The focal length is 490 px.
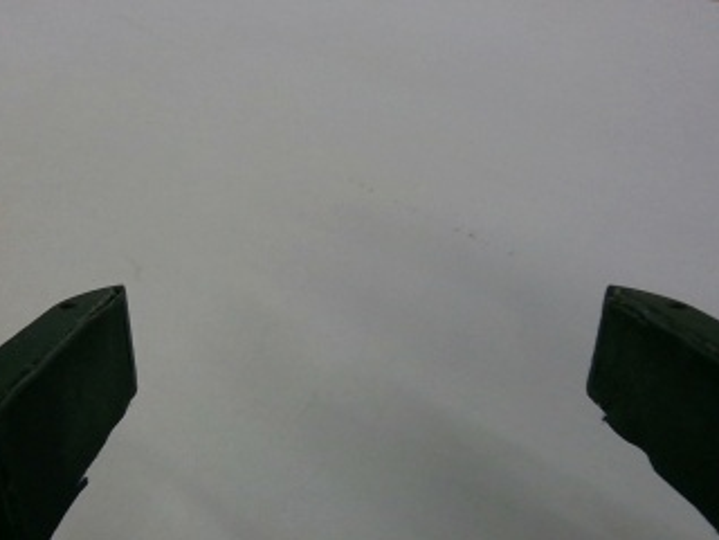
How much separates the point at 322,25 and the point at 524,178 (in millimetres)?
156

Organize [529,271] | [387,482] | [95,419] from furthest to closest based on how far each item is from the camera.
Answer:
[529,271] > [387,482] > [95,419]

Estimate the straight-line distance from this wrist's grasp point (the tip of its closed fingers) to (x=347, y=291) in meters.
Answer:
0.047

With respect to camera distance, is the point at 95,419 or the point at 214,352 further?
the point at 214,352

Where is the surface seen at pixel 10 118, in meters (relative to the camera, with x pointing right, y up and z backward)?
(-0.167, 0.073, -0.218)

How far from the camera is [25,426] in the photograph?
0.058 m

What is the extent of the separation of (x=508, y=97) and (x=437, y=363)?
0.144m

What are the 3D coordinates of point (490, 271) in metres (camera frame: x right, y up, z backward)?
(0.043, 0.000, -0.166)

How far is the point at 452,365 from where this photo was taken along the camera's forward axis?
14.3cm

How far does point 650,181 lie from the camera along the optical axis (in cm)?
19.6

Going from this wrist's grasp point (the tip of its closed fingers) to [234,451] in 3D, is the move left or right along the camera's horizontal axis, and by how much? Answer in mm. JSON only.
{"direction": "left", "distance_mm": 31}

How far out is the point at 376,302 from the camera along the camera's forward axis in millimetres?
157

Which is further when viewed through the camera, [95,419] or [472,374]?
[472,374]

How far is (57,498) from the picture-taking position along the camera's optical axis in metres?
0.065

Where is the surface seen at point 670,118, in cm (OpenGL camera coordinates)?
(13.4, 6.5, -22.2)

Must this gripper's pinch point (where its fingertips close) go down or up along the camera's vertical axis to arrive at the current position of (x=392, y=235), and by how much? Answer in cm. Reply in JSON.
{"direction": "up", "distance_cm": 1.9}

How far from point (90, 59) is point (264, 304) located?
0.645ft

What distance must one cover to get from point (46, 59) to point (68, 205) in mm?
129

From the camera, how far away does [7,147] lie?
0.204 m

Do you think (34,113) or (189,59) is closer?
(34,113)

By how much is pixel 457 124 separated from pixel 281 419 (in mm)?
148

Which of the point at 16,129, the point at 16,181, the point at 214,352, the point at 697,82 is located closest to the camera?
the point at 214,352

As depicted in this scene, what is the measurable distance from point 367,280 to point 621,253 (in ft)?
0.283

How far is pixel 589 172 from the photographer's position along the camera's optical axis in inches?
7.81

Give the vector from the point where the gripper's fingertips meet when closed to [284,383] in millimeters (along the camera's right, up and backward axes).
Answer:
(-20, -26, -26)

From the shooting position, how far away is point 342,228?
176 millimetres

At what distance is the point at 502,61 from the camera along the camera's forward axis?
251 millimetres
